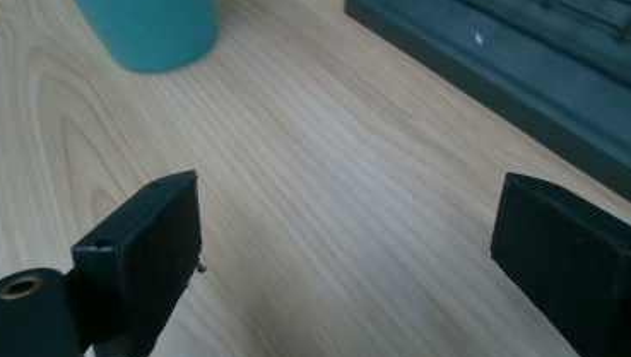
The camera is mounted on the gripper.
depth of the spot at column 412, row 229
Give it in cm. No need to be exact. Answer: approximately 14 cm
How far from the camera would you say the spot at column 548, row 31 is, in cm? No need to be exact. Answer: approximately 16 cm
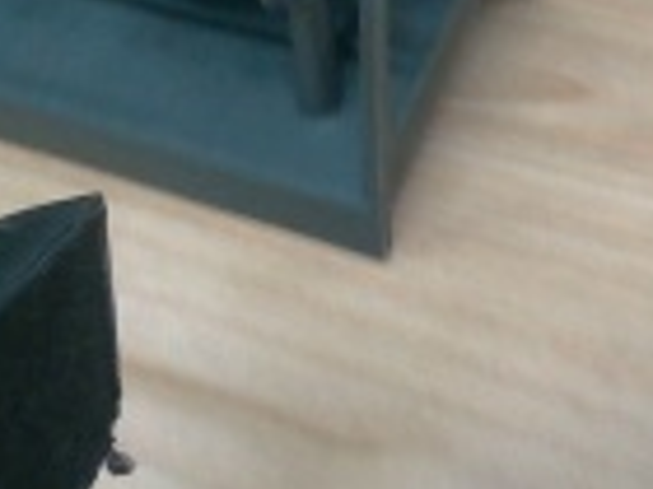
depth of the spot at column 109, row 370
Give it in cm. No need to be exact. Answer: approximately 9 cm
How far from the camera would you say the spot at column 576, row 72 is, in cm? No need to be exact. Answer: approximately 22 cm
